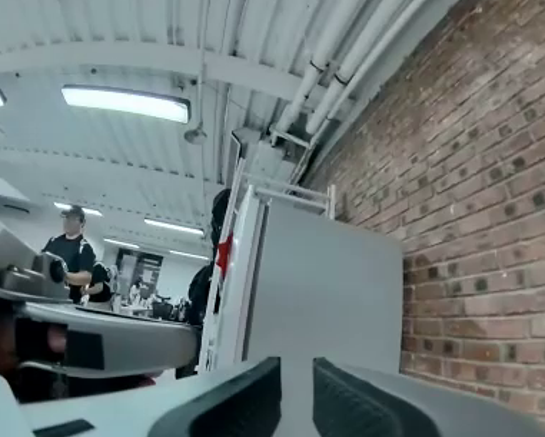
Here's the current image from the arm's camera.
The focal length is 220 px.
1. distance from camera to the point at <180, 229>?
399.8 cm.
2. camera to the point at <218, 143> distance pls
253.0 cm.
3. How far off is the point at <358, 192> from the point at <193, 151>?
219.4 cm.
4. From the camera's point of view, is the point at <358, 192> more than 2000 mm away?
No.
